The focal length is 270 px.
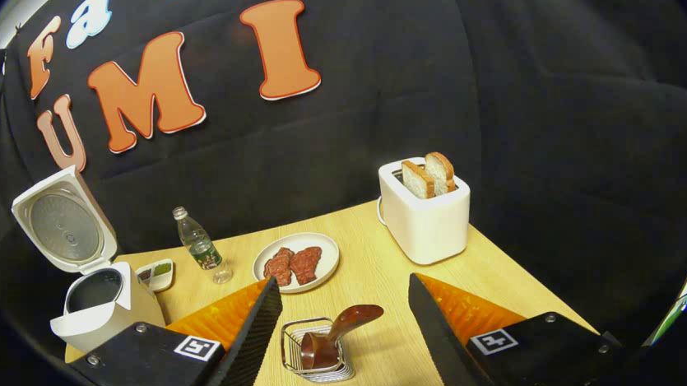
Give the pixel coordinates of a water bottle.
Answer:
[201, 247]

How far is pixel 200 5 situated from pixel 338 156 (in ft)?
2.008

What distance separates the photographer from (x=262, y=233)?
70.2 cm

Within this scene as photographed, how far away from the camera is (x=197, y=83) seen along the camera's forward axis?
1.726 feet

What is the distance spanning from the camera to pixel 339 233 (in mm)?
624

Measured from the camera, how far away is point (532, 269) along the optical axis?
66.4cm

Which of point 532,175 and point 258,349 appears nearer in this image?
point 258,349

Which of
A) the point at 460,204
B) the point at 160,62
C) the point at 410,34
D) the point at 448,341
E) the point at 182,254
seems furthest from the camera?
the point at 182,254

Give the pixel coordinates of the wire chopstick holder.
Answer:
(313,360)

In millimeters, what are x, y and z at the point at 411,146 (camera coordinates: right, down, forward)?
(196, -149, 718)

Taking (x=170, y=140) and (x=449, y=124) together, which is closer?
(x=170, y=140)

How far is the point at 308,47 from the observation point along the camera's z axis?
1.790 feet

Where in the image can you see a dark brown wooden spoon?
[341, 331]

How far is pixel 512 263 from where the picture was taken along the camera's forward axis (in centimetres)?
37.6

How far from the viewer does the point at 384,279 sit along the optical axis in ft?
1.472

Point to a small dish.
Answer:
(157,273)

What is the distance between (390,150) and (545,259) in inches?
25.09

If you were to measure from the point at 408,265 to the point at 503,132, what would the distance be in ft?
1.695

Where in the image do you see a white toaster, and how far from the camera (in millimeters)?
[425,220], 398 millimeters

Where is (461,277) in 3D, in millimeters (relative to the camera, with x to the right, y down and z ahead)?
(200, 170, 397)

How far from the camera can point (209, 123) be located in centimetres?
58.6

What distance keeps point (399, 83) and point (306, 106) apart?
0.258 metres
